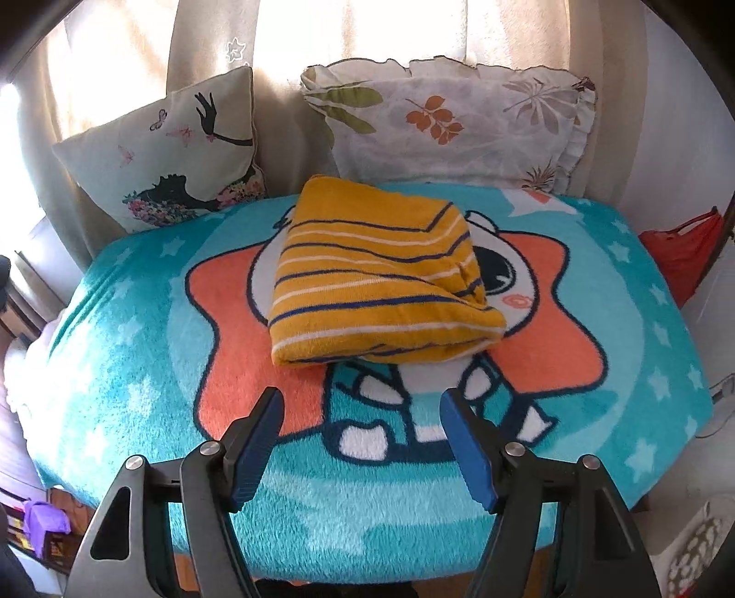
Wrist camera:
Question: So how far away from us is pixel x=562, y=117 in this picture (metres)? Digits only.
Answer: 0.279

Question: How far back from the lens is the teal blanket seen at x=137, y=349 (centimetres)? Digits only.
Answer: 27.1

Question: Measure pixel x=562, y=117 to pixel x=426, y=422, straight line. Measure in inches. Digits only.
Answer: 19.1

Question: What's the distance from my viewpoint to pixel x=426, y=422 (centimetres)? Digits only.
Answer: 21.6

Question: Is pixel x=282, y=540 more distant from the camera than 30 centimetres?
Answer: No

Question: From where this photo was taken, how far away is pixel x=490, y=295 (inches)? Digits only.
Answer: 11.3

